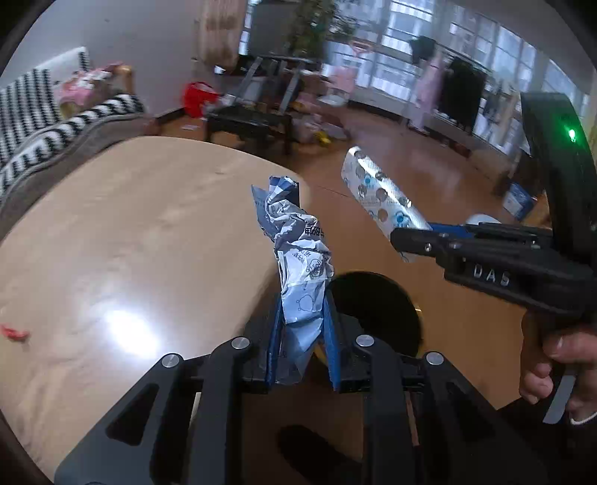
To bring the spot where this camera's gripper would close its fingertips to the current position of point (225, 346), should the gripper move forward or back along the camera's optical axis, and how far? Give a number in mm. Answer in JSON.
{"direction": "back", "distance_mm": 56}

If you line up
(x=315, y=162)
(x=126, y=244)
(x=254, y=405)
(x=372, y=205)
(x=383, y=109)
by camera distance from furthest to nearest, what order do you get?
(x=383, y=109)
(x=315, y=162)
(x=254, y=405)
(x=126, y=244)
(x=372, y=205)

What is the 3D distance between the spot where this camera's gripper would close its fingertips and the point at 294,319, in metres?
0.03

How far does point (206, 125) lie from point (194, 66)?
1.23m

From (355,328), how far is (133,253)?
0.784 feet

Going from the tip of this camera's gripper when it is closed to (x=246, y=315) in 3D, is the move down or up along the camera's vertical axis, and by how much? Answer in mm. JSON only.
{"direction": "down", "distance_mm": 28}

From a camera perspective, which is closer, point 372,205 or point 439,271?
point 372,205

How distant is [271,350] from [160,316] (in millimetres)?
147

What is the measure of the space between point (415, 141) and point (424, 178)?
101.1 cm

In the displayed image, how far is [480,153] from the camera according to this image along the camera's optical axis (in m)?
1.67

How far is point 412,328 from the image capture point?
42.5cm

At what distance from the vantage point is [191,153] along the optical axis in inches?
14.43

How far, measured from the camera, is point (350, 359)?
7.2cm

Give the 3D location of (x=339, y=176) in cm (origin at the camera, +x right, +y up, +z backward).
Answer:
(22.6, 37.4, -125.8)

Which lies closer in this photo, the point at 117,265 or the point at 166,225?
the point at 117,265

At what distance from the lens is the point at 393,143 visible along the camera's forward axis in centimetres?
189.5

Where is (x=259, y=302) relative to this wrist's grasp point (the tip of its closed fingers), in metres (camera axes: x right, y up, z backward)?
(-0.035, -0.020, -0.068)

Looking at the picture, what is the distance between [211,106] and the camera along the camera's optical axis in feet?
5.87

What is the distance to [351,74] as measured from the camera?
138.1 cm

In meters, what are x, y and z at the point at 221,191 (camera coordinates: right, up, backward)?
(-0.108, 0.068, -0.296)

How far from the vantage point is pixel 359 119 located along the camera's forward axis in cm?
230.1

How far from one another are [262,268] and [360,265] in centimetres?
66.3

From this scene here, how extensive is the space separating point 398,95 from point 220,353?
3.55m

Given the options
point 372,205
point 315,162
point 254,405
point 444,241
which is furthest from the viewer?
point 315,162

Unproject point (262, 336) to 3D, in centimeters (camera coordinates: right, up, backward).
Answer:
(-1.5, -3.7, -8.4)

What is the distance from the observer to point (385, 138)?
6.502 feet

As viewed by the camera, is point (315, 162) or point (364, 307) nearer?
point (364, 307)
